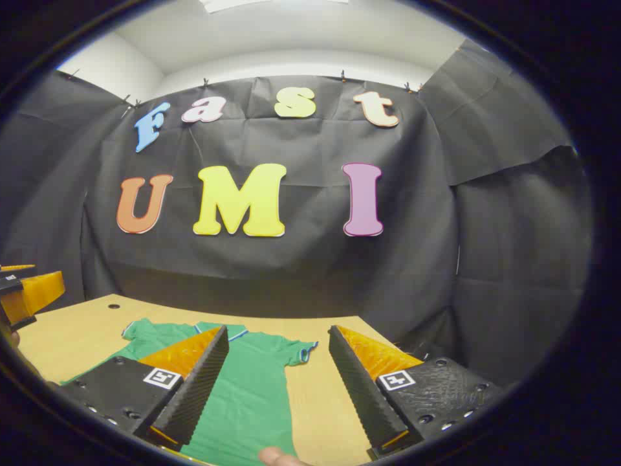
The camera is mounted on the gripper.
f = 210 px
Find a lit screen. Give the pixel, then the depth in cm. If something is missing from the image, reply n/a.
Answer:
n/a
